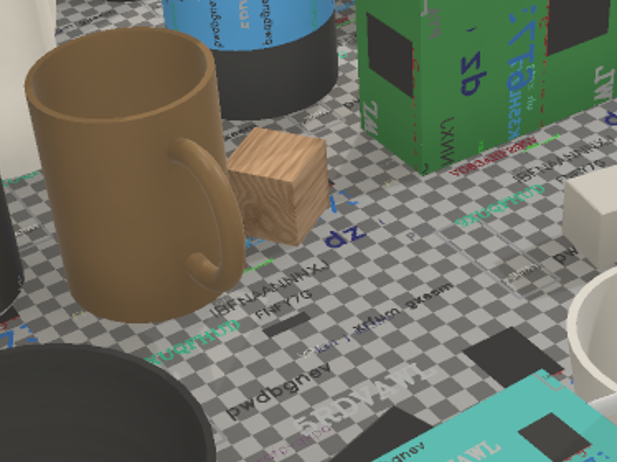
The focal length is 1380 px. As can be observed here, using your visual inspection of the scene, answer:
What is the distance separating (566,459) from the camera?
26.4cm

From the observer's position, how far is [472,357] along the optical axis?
1.787 feet

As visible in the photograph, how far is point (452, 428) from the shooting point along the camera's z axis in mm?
273

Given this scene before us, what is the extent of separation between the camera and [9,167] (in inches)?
26.31

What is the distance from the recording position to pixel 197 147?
1.711ft
